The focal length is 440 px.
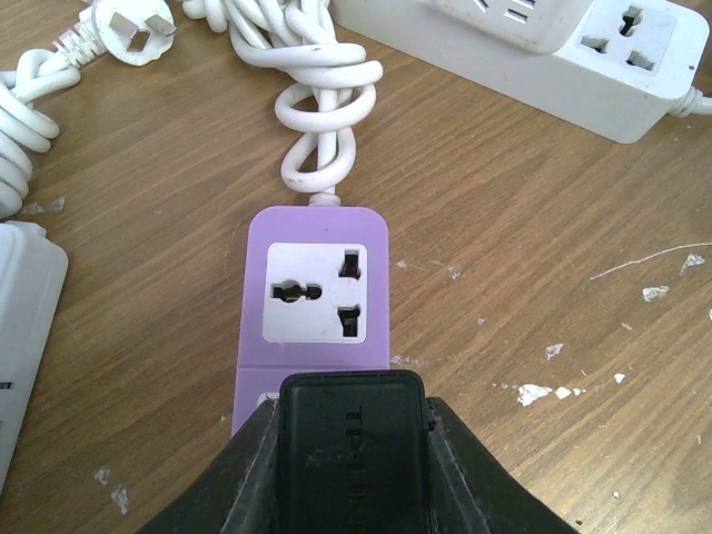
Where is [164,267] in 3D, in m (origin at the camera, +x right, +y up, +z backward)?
(-0.078, 0.002, -0.178)

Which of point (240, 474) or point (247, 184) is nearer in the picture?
point (240, 474)

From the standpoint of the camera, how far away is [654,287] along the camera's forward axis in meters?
0.177

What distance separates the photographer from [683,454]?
159mm

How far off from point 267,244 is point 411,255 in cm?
6.1

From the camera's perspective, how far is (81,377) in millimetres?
165

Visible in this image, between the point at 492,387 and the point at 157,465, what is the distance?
127mm

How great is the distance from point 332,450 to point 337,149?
0.130m

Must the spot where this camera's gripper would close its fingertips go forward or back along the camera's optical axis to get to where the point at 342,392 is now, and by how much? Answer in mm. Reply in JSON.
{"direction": "back", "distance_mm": 19}

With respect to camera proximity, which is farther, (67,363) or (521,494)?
(67,363)

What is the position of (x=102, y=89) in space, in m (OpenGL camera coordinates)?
(-0.118, 0.085, -0.202)

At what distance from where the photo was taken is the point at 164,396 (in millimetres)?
164

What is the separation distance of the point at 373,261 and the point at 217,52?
5.48 inches

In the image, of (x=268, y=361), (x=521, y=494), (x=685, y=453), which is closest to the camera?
(x=521, y=494)

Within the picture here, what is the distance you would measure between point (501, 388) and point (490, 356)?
1.3 centimetres

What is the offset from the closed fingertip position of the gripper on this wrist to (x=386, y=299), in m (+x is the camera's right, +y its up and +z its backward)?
(0.010, 0.025, -0.050)

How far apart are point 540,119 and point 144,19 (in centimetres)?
18.3

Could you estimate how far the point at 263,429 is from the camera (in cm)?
7.4

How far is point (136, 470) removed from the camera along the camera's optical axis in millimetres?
156

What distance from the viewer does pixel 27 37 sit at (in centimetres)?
21.1

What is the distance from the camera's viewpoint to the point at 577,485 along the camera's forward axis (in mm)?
156

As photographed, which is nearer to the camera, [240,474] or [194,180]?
[240,474]

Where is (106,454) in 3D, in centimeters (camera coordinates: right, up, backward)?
(-9.1, -6.7, -15.8)

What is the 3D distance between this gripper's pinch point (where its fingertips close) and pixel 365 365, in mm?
44

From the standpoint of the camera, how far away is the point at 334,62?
0.170 metres

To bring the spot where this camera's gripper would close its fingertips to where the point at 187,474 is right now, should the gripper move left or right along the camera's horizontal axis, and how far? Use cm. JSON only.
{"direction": "left", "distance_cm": 6.1}

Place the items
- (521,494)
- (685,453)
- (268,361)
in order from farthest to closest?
(685,453) → (268,361) → (521,494)
